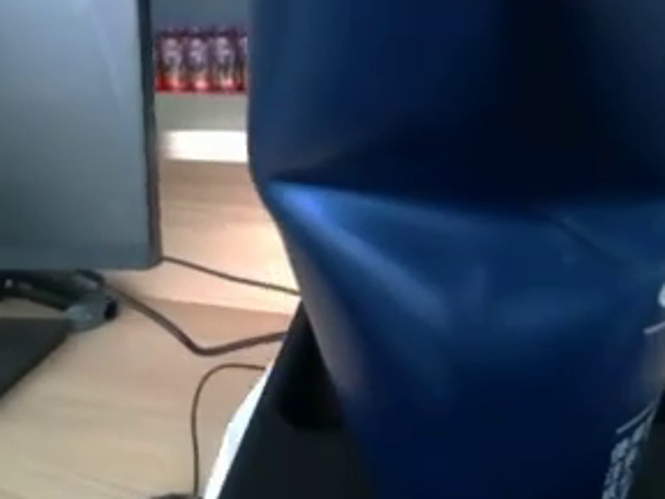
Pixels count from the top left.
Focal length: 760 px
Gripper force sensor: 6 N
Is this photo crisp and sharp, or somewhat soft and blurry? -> The photo is somewhat soft and blurry.
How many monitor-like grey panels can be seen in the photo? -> There is one monitor-like grey panel, partly in view.
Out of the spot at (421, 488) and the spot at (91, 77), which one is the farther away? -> spot at (91, 77)
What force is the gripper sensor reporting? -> The gripper force sensor is reporting 6 N.
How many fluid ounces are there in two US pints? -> There are 32 US fluid ounces in two US pints.
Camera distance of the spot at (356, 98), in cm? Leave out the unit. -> 5.1
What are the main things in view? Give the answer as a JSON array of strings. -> ["shiny blue package", "grey monitor-like panel", "dark cables", "light wooden surface", "row of red and purple items on a shelf"]
